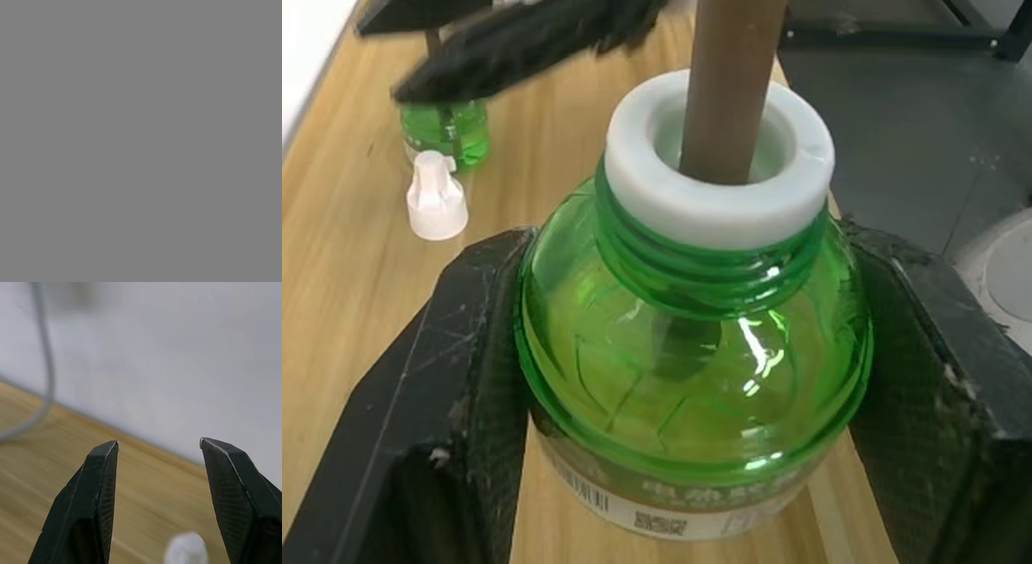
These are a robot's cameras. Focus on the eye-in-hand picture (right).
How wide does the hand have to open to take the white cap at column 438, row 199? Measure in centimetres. 2.4 cm
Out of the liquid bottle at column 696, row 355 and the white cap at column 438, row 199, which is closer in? the liquid bottle
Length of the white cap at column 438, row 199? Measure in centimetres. 4.0 cm
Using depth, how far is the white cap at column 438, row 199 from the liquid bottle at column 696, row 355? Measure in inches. 9.4 in
